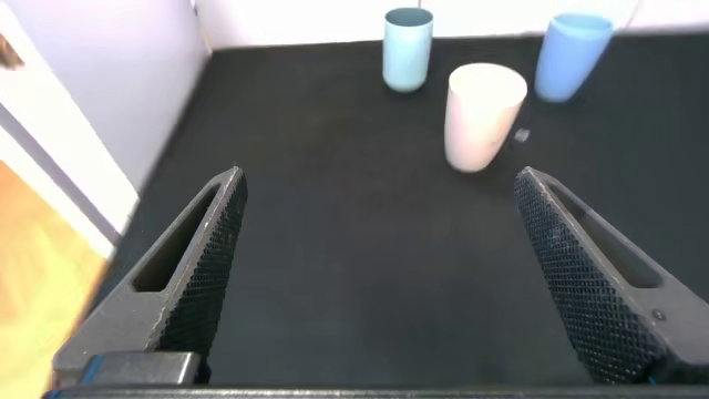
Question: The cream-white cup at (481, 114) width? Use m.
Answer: Looks like 0.071 metres.

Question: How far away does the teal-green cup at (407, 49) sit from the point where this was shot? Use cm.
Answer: I'd estimate 49.2 centimetres.

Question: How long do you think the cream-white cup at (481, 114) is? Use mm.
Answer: Around 119 millimetres, longest side.

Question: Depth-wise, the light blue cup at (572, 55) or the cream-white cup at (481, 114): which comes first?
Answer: Should be the cream-white cup.

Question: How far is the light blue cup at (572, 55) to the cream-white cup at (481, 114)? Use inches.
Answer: Roughly 8.1 inches.

